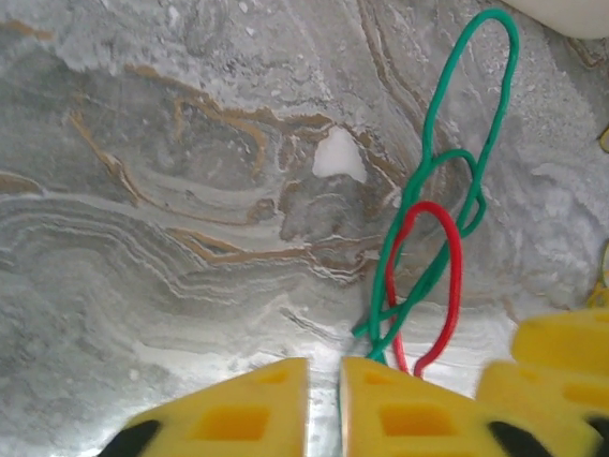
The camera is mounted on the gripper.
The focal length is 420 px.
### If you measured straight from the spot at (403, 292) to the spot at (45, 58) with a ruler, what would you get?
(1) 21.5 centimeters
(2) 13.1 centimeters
(2)

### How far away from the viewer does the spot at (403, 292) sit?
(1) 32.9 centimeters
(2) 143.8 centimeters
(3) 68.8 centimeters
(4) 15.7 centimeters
(4)

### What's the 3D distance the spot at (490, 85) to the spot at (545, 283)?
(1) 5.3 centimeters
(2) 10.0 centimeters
(2)

